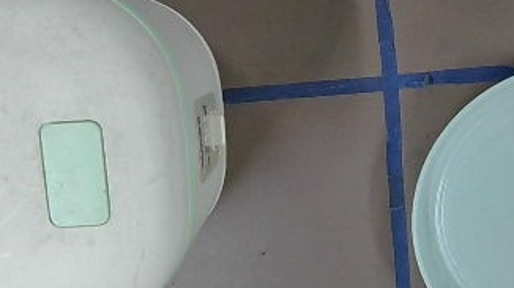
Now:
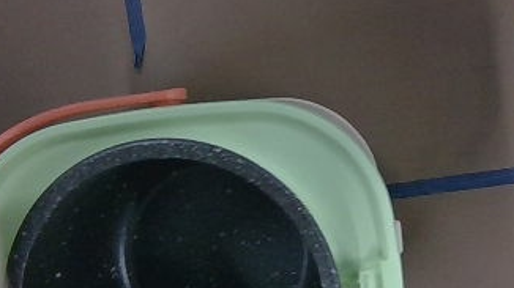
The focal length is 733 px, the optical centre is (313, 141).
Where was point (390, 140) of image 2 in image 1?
[240, 46]
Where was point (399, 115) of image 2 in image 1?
[250, 22]
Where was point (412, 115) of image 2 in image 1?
[262, 23]
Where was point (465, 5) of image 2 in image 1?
out of view
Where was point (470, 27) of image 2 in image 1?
out of view
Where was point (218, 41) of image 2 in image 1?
out of view
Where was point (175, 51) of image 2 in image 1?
out of view
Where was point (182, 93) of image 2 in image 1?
out of view
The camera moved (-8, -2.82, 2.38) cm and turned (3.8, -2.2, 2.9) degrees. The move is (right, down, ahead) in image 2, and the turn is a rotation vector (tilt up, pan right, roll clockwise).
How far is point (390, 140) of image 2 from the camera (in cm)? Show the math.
In image 1: (240, 46)
Lens distortion: small
With the camera's turn undone = (240, 46) rotated by (-3.8, 2.2, -2.9) degrees = (265, 98)
Parallax in x = 265 − 390 = -125 px
Pixels from centre = 265 − 313 = -48 px
Depth = (focal length × move right − pixels from centre × move ahead) / parallax = (733 × (-8) − (-48) × 2.38) / (-125) = (-5864 − (-114.24)) / (-125) = -5749.76 / (-125) = 46.0 cm
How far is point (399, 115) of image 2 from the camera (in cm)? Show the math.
In image 1: (250, 22)
Lens distortion: small
With the camera's turn undone = (250, 22) rotated by (-3.8, 2.2, -2.9) degrees = (274, 74)
Parallax in x = 274 − 399 = -125 px
Pixels from centre = 274 − 313 = -39 px
Depth = (focal length × move right − pixels from centre × move ahead) / parallax = (733 × (-8) − (-39) × 2.38) / (-125) = (-5864 − (-92.82)) / (-125) = -5771.18 / (-125) = 46.2 cm
